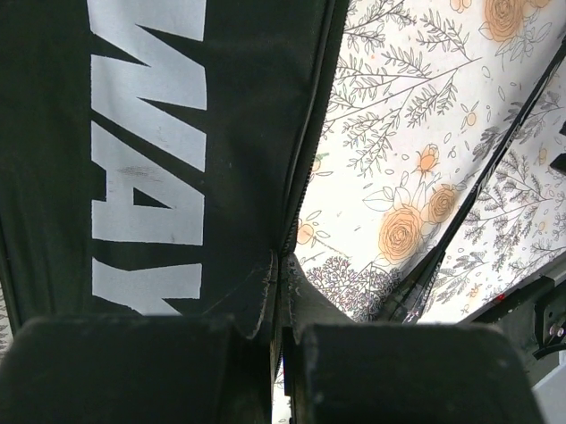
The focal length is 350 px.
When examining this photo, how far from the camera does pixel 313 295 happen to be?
0.096 m

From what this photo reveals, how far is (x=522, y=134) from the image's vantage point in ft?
0.909

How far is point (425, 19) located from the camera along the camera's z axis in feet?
0.699

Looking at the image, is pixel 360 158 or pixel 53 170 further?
pixel 360 158

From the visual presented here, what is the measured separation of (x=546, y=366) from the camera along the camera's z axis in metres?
0.377

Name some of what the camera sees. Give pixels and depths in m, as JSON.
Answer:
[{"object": "bag", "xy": [147, 132], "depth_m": 0.159}]

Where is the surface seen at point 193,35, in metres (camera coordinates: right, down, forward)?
(-0.040, -0.079, 0.155)

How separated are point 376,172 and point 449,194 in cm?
7.2

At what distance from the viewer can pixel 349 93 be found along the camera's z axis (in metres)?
0.202

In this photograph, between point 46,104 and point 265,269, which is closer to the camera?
point 265,269

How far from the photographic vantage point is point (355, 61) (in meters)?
0.199

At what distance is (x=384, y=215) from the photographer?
0.766 feet

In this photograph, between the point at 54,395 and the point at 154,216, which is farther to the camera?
the point at 154,216

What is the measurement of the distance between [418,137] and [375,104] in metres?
0.042

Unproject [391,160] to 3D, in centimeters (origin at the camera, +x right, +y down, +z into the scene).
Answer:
(7.0, -3.4, 22.6)

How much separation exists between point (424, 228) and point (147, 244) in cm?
18.8

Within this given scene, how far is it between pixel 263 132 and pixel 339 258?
9.8cm

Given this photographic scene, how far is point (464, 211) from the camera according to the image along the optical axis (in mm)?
259
